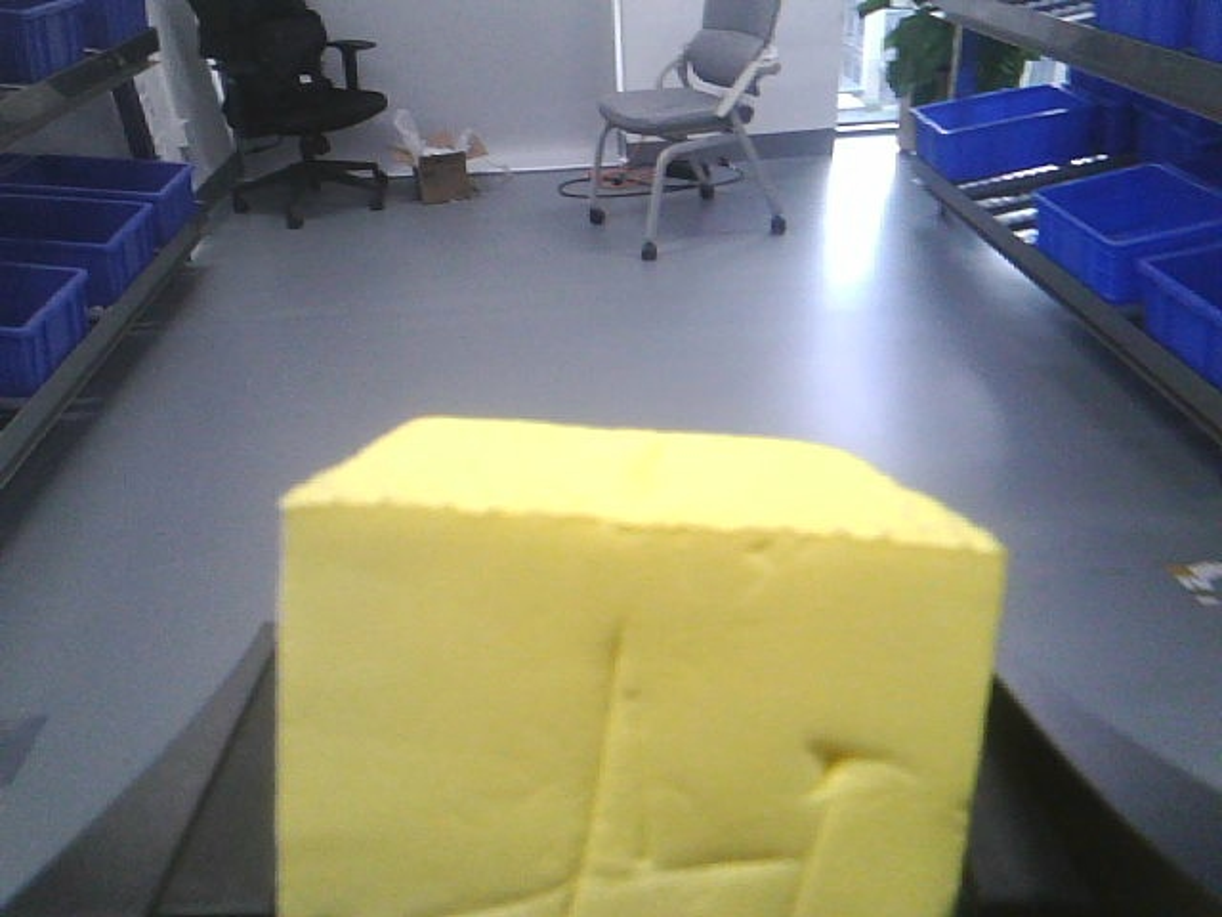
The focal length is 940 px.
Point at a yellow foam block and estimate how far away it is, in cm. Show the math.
Pixel: (608, 673)
Edge pixels: (279, 667), (990, 667)
Span in pixels = 990 - 279 = 711 px
True span ≈ 5.8 cm
Depth = focal length × true span / span in pixels = 940 × 5.8 / 711 = 7.7 cm
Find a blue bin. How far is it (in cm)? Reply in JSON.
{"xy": [44, 323], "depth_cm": 201.5}
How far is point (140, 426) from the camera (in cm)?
234.2
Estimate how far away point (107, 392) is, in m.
2.516
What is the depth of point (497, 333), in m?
2.729
